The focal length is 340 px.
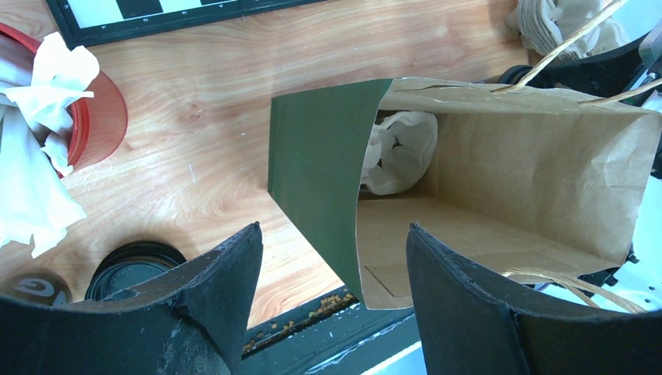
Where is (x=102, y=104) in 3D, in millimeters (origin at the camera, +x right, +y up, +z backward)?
(-183, 68, -261)

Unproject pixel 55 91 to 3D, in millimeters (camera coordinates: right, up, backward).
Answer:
(-116, 41, -137)

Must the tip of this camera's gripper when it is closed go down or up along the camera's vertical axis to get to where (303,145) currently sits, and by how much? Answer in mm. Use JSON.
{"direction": "up", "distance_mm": 52}

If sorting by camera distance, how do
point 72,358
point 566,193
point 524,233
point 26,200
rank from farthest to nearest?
point 524,233
point 566,193
point 26,200
point 72,358

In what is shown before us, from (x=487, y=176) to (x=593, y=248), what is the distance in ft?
0.39

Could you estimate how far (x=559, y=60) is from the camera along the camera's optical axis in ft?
1.52

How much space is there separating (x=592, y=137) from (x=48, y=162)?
35.5cm

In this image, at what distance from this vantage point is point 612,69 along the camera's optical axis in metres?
0.33

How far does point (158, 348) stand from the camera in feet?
0.20

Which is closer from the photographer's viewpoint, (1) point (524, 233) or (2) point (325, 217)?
(2) point (325, 217)

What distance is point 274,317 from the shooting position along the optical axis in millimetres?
454

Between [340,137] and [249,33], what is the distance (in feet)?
0.82

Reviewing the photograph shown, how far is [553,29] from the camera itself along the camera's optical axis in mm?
425

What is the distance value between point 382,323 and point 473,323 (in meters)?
0.47

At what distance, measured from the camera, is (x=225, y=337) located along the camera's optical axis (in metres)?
0.10

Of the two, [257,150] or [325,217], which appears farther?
[257,150]

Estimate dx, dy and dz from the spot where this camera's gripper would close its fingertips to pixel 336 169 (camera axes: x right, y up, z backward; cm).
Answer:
(0.1, 3.0, -4.1)

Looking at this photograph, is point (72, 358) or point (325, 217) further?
point (325, 217)

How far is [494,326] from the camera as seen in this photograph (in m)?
0.07

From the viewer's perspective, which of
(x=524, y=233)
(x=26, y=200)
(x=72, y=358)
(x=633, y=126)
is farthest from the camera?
(x=524, y=233)

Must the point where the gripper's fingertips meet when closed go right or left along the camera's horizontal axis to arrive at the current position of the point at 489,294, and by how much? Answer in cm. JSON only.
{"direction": "right", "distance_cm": 3.6}

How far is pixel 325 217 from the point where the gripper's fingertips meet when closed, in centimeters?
5.7

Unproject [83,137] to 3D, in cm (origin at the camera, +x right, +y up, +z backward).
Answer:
(-16.4, 3.4, -21.6)

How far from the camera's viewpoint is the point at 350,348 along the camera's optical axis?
496 millimetres

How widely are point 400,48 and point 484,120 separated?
0.512 feet

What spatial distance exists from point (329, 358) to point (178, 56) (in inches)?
17.10

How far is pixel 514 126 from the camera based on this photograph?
0.32m
